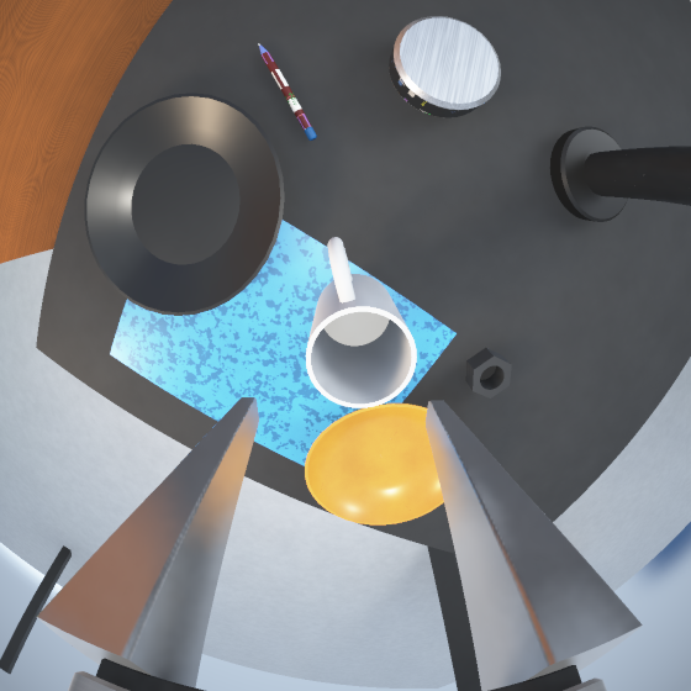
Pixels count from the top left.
Say the depth of the bowl near (375, 465). Answer: 35.9 cm
how much the gripper must go left-right, up-down and front-back for touching the plate near (184, 204)? Answer: Left: 13.3 cm, up: 9.5 cm, forward: 15.3 cm
which one closer to gripper, the can or the mug? Answer: The mug
How far forward of the tool tip is the pen, along the tool axis? Answer: 15.4 cm
Is point (426, 373) within a radius of 40 cm around the gripper fingertips? Write 1 for yes and 0 for no. Answer: 1
how far to point (467, 26) from the fingertips Answer: 28.8 cm
How long is a straight line from the fingertips to point (485, 137)? Answer: 25.2 cm
